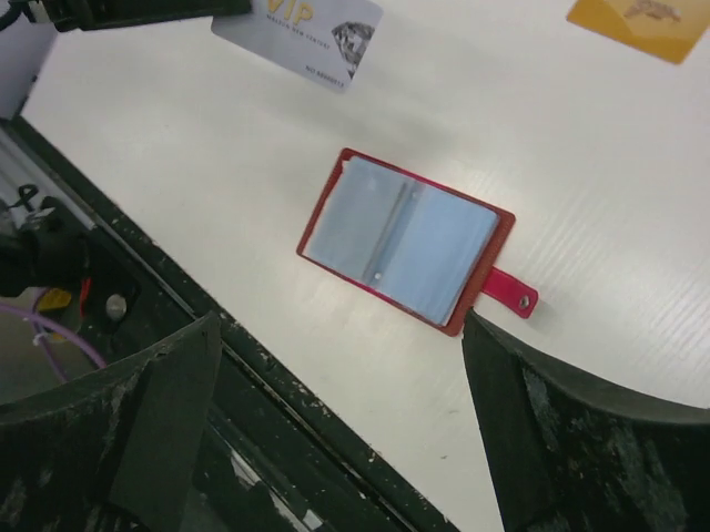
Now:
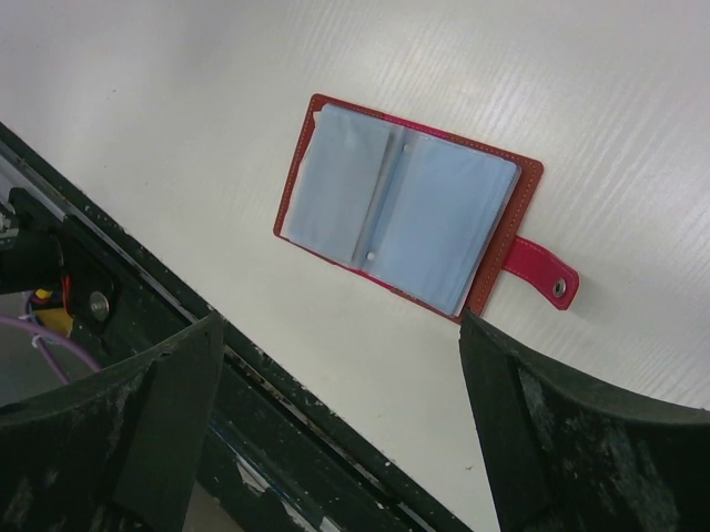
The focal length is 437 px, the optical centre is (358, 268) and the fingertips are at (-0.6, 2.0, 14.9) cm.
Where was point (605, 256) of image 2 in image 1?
[556, 286]
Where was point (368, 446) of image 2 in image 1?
[358, 441]
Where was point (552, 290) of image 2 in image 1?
[518, 304]
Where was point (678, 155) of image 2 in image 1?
[607, 218]
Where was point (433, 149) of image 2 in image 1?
[435, 197]
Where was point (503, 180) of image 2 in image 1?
[486, 224]
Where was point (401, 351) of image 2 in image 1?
[395, 356]
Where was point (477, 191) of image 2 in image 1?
[467, 231]
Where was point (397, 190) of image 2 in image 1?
[405, 225]
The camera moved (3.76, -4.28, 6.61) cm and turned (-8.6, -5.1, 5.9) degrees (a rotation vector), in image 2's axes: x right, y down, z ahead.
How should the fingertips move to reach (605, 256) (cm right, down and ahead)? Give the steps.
Match in image 1: (556, 286)
Lens distortion: small
With the camera's turn undone = (556, 286) rotated by (8.6, 5.1, -5.9) degrees = (604, 196)
Parallax in y = 196 - 256 = -60 px
Pixels from centre = 196 - 268 = -72 px
Depth = (focal length * move down - pixels from centre * move ahead) / parallax = (437 * (-4.28) - (-72) * 6.61) / (-60) = (-1870.36 - (-475.92)) / (-60) = -1394.44 / (-60) = 23.2 cm
Right of the camera ≈ 13.3 cm
Down from the camera ≈ -0.6 cm
Offset = (right, down, depth) - fingertips = (13.3, -0.6, 23.2) - (-0.6, 2.0, 14.9) = (13.9, -2.6, 8.3) cm
Between the fingers? no
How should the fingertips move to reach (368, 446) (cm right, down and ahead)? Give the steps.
Match in image 1: (358, 441)
Lens distortion: small
With the camera's turn undone = (358, 441) rotated by (8.6, 5.1, -5.9) degrees = (410, 367)
Parallax in y = 367 - 446 = -79 px
Pixels from centre = 367 - 268 = 99 px
Depth = (focal length * move down - pixels from centre * move ahead) / parallax = (437 * (-4.28) - 99 * 6.61) / (-79) = (-1870.36 - 654.39) / (-79) = -2524.75 / (-79) = 32.0 cm
Right of the camera = (x - centre x) * depth / focal length = (368 - 358) * 32.0 / 437 = 0.7 cm
Down from the camera = (y - centre y) * depth / focal length = (446 - 268) * 32.0 / 437 = 13.0 cm
Offset = (right, down, depth) - fingertips = (0.7, 13.0, 32.0) - (-0.6, 2.0, 14.9) = (1.3, 11.0, 17.1) cm
Between the fingers? no
